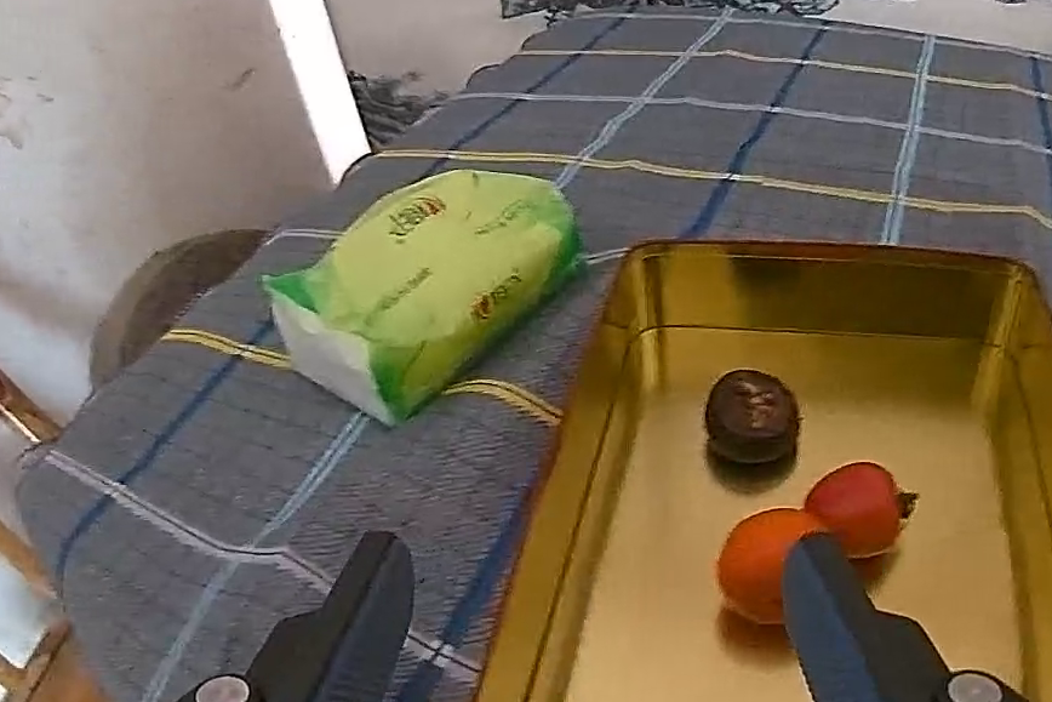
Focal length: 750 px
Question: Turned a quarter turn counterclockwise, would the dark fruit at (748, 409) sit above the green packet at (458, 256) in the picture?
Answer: yes

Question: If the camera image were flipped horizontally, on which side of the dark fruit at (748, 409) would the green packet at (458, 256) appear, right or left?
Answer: right

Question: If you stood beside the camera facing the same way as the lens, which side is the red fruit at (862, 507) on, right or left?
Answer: right

